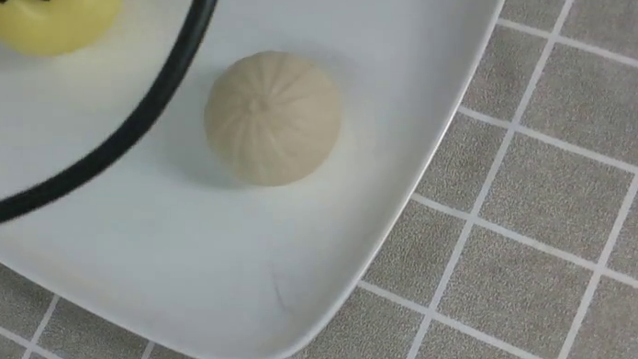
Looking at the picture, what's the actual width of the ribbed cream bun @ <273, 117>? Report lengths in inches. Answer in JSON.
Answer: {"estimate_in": 2.1}
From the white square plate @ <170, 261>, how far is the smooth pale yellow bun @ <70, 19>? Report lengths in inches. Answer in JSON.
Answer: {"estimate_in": 4.2}
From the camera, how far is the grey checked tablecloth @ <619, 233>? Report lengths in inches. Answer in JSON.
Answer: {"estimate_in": 12.0}
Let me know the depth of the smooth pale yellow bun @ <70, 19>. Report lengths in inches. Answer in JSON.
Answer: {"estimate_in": 13.4}
